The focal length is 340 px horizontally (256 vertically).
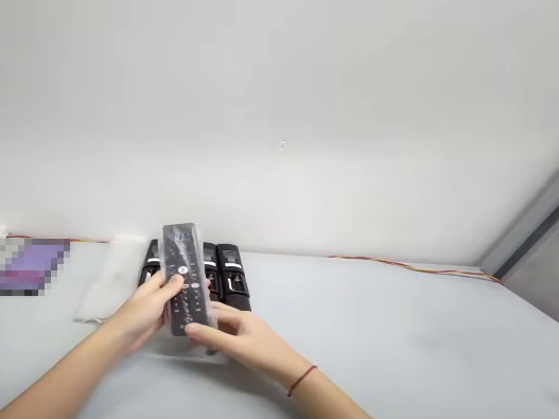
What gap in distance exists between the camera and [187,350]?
0.393 meters

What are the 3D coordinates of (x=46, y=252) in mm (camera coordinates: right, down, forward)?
(-376, 95, 470)

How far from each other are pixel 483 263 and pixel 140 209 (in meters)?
0.665

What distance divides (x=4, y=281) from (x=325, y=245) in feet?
1.849

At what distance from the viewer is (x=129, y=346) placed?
0.305 meters

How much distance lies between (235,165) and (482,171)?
43.1cm

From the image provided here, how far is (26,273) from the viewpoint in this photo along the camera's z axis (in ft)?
1.365

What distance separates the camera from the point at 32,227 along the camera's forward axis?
524 mm

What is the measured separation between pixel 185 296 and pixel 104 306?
5.78 inches

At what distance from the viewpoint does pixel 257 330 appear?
36.4 cm

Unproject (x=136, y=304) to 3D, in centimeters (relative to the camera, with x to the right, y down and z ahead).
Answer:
(-14.7, 13.2, 32.8)

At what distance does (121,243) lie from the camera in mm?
541

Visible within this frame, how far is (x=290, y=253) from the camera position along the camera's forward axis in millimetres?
700

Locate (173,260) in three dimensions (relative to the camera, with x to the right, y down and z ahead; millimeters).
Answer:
(-125, 81, 382)

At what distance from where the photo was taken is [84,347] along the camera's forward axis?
0.917 feet

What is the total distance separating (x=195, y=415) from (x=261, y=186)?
0.444m

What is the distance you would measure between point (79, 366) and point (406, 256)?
2.075ft

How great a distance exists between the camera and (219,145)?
0.579 metres
